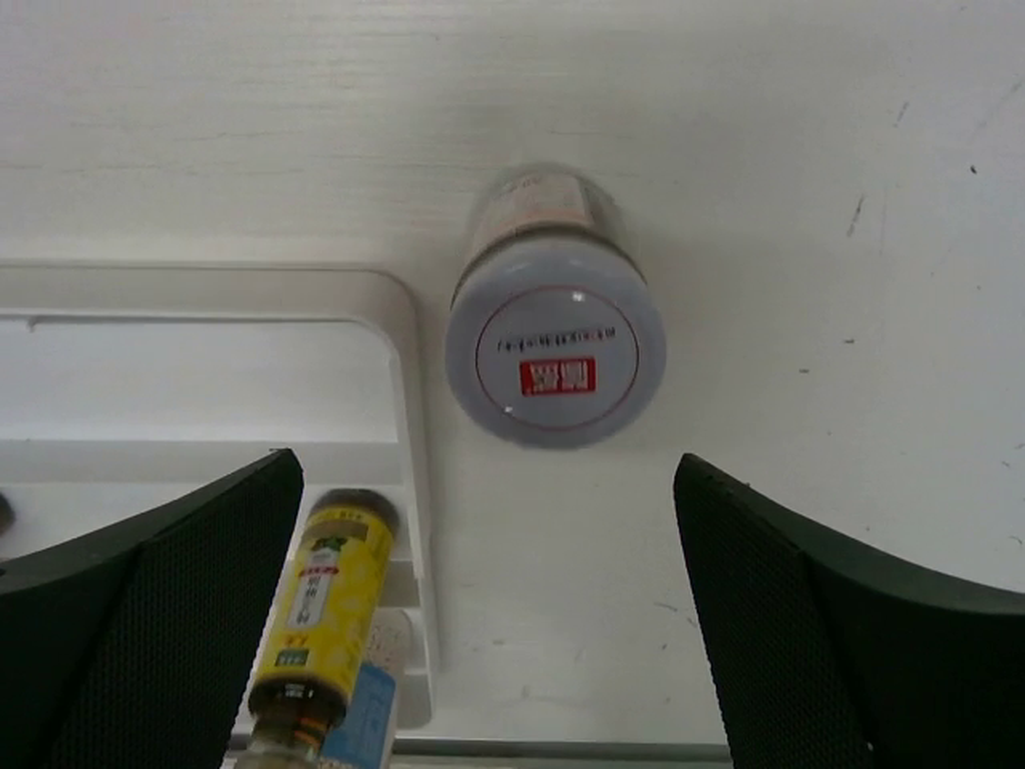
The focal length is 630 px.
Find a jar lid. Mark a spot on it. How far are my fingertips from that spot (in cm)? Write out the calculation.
Where the fingertips would meet: pixel (486, 464), depth ≈ 14.9 cm
Jar lid: pixel (556, 337), depth ≈ 16.6 cm
Forward = object depth − fingertip depth = 16.6 − 14.9 = 1.7 cm
Right of the fingertips ≈ 1.8 cm
Down from the fingertips ≈ -3.2 cm
Distance = √(forward² + right² + down²) = √(1.7² + 1.8² + (-3.2)²) = 4.0 cm
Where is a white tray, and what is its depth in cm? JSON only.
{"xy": [151, 380], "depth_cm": 27.6}
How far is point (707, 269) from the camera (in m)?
0.253
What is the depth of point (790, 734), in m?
0.087
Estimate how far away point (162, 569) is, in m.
0.090
